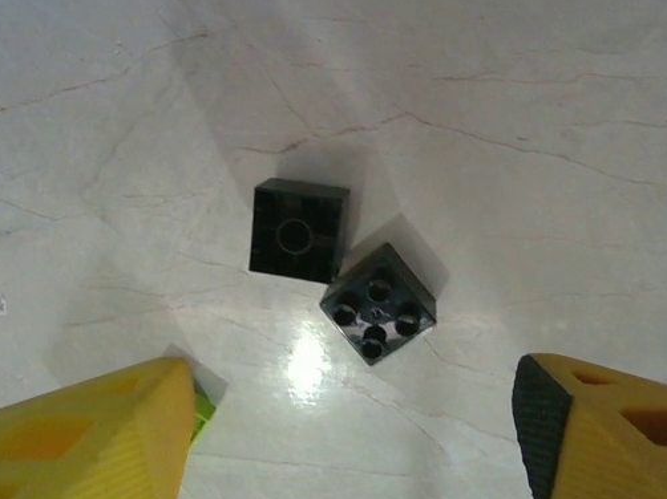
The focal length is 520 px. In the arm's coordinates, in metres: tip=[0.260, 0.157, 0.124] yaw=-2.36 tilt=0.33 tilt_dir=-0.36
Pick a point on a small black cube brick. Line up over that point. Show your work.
Small black cube brick: at (296, 215)
Spot straight below the gripper: (393, 231)
Offset right in the picture ≈ -0.032 m
Offset up in the picture ≈ 0.010 m
Picture right, in the arm's axes = (cos(yaw), sin(yaw)) = (cos(-2.36), sin(-2.36)) = (-0.710, -0.704)
Picture up, in the arm's axes = (-sin(yaw), cos(yaw)) = (0.704, -0.710)
Move = offset right · picture right + offset up · picture up = -0.032 · (-0.710, -0.704) + 0.010 · (0.704, -0.710) = (0.030, 0.015) m
Goal = tip + move = (0.260, 0.157) + (0.030, 0.015) = (0.290, 0.172) m
Length of the move = √(0.030² + 0.015²) = 0.034 m
Lined up already (within 0.02 m)? 0.034 ≥ 0.02, so no
